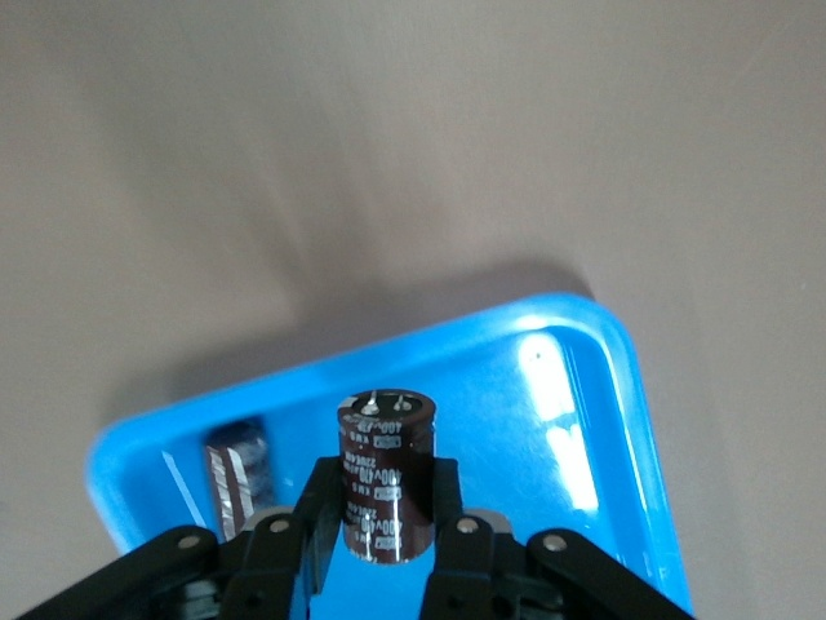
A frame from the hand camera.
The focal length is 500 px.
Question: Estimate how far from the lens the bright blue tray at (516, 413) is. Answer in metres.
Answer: 0.252 metres

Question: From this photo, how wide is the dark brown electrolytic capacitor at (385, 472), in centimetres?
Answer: 2.7 centimetres

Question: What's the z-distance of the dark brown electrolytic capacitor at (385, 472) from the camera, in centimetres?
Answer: 14.4 centimetres

